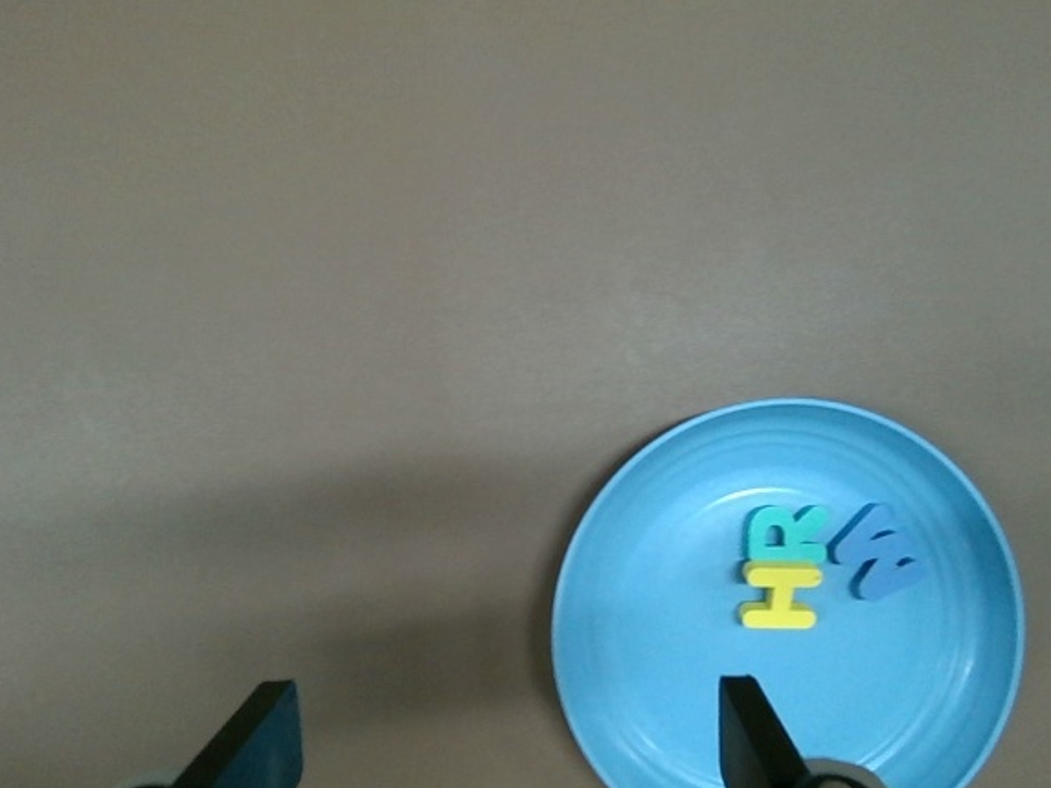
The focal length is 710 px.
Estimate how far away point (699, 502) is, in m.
0.311
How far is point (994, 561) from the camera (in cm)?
29.7
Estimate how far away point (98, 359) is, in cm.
31.8
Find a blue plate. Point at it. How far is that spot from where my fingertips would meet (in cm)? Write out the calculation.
Where the fingertips would meet: pixel (509, 686), depth ≈ 16.4 cm
Blue plate: pixel (897, 686), depth ≈ 31.3 cm
Forward = object depth − fingertip depth = 31.3 − 16.4 = 14.9 cm
Right of the fingertips ≈ 16.2 cm
Down from the fingertips ≈ 5.5 cm
Distance = √(forward² + right² + down²) = √(14.9² + 16.2² + 5.5²) = 22.7 cm
